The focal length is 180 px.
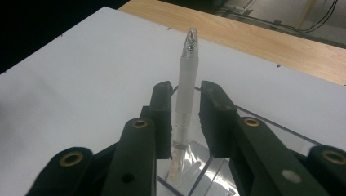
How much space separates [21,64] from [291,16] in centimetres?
174.7

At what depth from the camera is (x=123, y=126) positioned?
230 mm

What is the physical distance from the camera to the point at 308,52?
287 mm

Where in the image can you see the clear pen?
(185,98)

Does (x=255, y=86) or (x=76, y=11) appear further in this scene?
(x=76, y=11)

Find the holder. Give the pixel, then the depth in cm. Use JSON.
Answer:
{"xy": [212, 171], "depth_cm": 18.2}

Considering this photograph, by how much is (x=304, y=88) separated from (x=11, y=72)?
482mm

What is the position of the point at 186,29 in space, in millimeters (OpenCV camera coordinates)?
(28, -139, 363)

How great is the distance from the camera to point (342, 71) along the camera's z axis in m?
0.257

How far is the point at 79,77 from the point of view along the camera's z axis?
0.968ft

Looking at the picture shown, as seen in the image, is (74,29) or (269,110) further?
(74,29)

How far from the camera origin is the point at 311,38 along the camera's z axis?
123.7 centimetres

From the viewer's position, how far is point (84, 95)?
26.9cm

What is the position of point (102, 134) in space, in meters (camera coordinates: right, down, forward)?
(-0.090, 0.047, 0.227)

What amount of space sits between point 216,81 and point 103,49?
0.718 ft

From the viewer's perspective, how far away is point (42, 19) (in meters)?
0.540

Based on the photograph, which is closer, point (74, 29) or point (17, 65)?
point (17, 65)

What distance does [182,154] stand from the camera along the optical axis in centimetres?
14.1

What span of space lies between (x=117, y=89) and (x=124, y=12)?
10.28 inches
